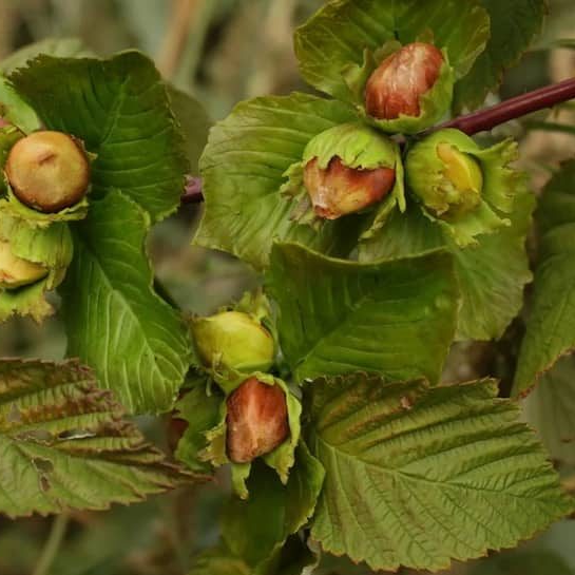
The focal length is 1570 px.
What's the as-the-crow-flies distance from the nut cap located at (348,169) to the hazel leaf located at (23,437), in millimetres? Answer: Just about 96 mm.
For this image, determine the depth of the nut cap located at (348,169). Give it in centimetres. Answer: About 34.1 cm from the camera.
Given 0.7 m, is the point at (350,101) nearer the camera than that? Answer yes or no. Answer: yes
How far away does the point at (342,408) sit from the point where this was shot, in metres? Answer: The point at (342,408) sits about 0.357 m away.
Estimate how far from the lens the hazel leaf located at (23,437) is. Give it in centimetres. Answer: The depth is 36.0 cm.
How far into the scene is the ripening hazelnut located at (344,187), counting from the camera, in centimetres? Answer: It's 34.1 cm away.
